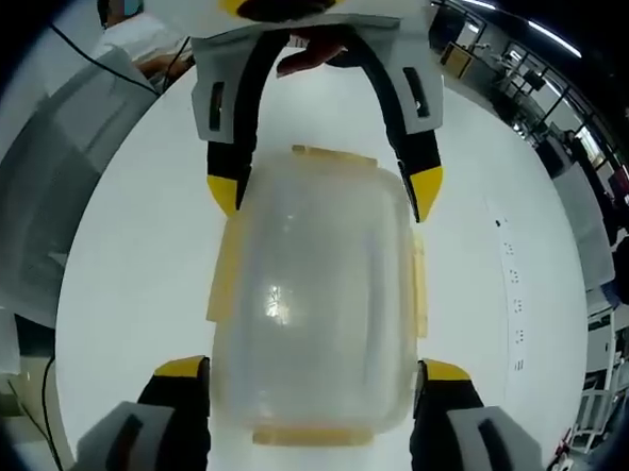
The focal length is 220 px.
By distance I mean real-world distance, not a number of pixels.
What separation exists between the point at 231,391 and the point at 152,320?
9.5 centimetres

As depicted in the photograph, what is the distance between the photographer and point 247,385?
0.130 meters

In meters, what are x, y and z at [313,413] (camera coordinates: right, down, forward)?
(0.000, 0.129, 0.126)

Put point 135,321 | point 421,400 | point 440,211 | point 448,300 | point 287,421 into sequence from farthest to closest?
point 440,211, point 448,300, point 135,321, point 287,421, point 421,400

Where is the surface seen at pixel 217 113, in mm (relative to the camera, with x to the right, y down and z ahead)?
(-50, -65, 97)

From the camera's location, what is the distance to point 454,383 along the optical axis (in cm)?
6.5

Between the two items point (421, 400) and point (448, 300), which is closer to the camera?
point (421, 400)

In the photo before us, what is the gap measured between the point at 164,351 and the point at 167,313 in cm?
3.5

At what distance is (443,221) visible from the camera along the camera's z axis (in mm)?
237

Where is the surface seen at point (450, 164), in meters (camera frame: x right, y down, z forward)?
(0.212, -0.115, 0.292)

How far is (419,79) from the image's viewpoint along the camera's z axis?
7.6 cm

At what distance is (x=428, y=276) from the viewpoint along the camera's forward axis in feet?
0.666

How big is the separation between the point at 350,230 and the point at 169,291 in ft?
0.555

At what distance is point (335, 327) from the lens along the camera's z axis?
156 mm

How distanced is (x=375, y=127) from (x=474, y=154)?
214mm

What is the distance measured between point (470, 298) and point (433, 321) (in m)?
0.064

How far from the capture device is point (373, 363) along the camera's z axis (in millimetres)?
148

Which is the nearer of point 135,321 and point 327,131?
point 135,321

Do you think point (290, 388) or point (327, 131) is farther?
point (327, 131)

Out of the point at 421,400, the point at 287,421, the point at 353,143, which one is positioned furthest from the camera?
the point at 353,143

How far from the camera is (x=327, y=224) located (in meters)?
0.189

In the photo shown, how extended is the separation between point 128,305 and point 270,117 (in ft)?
0.934

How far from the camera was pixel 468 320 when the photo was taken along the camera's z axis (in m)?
0.188
